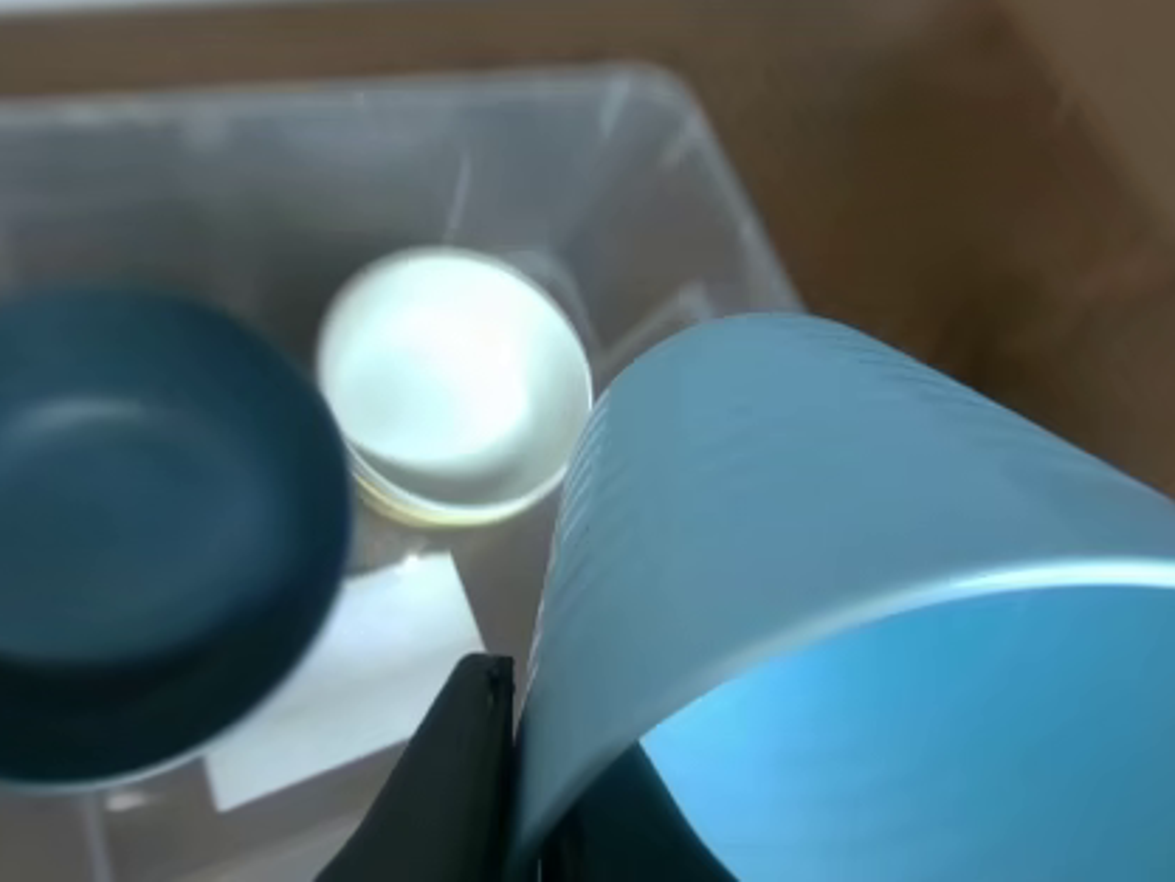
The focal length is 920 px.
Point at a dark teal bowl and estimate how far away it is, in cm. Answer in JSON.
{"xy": [77, 502], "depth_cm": 35.2}
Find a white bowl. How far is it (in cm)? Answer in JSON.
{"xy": [452, 359], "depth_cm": 44.5}
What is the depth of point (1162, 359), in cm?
66.5
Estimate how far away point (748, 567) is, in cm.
7.1
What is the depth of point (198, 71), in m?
0.504
